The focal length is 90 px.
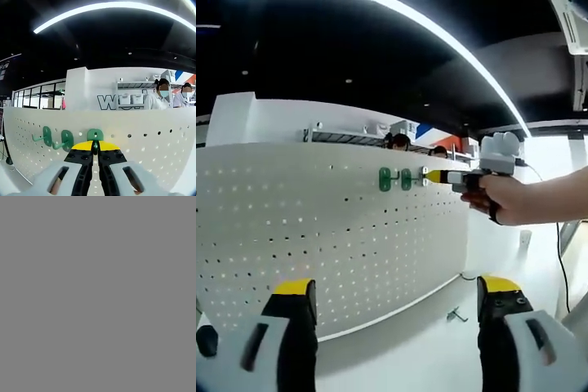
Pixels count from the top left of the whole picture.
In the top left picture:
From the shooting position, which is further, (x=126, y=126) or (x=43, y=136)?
(x=43, y=136)

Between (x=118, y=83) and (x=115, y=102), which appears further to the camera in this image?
(x=115, y=102)

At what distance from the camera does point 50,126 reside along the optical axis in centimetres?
14.5

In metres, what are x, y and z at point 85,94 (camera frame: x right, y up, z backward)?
(-0.395, 0.120, -2.647)

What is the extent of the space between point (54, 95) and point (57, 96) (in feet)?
0.734

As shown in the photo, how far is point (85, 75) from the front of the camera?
8.956 ft

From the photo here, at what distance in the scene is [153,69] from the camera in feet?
7.990

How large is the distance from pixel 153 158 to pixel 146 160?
0.015 meters

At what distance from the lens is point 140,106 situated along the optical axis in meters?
1.979

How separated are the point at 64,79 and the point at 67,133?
384.3 cm

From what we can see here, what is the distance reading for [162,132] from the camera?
104 millimetres

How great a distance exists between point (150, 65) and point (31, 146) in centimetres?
332.8

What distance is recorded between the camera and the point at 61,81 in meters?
3.594

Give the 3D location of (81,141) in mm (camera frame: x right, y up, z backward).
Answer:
(-26, -71, -129)

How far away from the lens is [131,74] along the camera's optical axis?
2601 millimetres

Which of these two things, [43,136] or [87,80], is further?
[87,80]

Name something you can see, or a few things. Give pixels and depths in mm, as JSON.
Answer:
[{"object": "pegboard", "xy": [154, 143], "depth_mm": 104}, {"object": "green hook", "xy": [95, 135], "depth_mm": 120}]

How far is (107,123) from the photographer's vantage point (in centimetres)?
12.5
